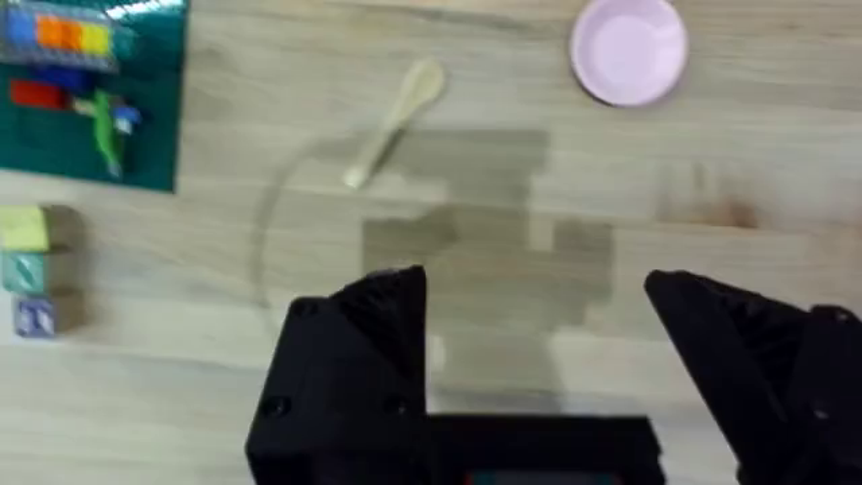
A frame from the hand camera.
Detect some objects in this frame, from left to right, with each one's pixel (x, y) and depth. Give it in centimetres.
- teal block: [22, 272], 34.7 cm
- orange toy brick: [23, 92], 33.8 cm
- blue toy brick: [34, 317], 35.2 cm
- green building baseplate: [42, 142], 36.5 cm
- orange toy brick: [49, 28], 28.9 cm
- orange toy brick: [70, 31], 29.1 cm
- blue toy brick: [78, 82], 33.7 cm
- yellow block: [96, 39], 29.2 cm
- blue toy brick: [129, 113], 33.9 cm
- wooden spoon: [424, 81], 35.9 cm
- pink bowl: [625, 53], 35.0 cm

